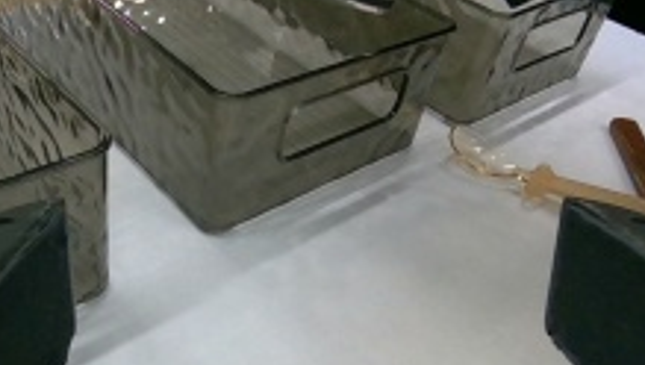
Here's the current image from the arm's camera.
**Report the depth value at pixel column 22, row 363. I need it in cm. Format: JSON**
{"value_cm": 7.8}

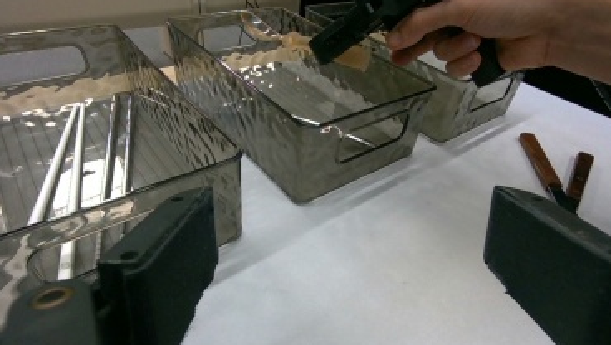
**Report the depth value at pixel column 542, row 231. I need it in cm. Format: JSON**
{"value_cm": 7.6}

